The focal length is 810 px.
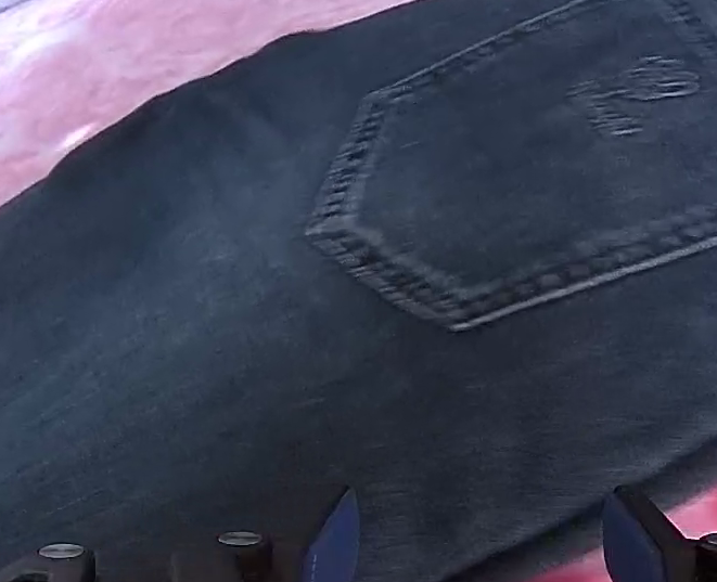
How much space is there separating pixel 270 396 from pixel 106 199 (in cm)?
13.8

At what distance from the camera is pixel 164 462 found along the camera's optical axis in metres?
0.226

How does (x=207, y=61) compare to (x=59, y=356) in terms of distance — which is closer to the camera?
(x=59, y=356)

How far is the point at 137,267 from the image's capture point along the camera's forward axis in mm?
291

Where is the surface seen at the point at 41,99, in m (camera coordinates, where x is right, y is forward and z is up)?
(-0.232, 0.544, 0.137)

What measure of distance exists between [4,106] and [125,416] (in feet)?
1.364

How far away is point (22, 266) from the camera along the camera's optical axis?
31.5 centimetres

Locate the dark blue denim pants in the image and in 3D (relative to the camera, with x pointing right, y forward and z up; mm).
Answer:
(373,254), at (5, 255, 12)

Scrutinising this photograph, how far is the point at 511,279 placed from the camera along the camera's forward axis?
0.755 ft

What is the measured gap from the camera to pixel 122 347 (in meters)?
0.266

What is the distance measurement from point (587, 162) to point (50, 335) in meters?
0.199

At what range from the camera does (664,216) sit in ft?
0.749

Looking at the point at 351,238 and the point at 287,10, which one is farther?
the point at 287,10

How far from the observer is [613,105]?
267 mm

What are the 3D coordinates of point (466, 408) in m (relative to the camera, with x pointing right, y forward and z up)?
(0.028, 0.208, -0.030)

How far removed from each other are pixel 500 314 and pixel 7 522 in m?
0.164

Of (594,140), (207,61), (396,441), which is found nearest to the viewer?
(396,441)

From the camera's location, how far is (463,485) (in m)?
0.195
